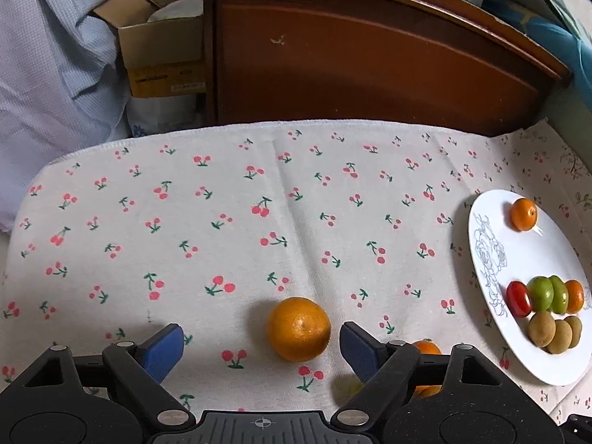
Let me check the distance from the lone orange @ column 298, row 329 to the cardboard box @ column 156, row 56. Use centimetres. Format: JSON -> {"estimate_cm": 42.7}
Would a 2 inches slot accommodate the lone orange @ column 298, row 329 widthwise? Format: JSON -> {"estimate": true}
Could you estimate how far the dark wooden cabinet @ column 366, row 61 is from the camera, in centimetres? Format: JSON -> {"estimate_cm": 26.7}
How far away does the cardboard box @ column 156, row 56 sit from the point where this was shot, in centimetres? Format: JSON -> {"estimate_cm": 36.3}
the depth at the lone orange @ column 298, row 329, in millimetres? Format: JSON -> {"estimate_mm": 151}
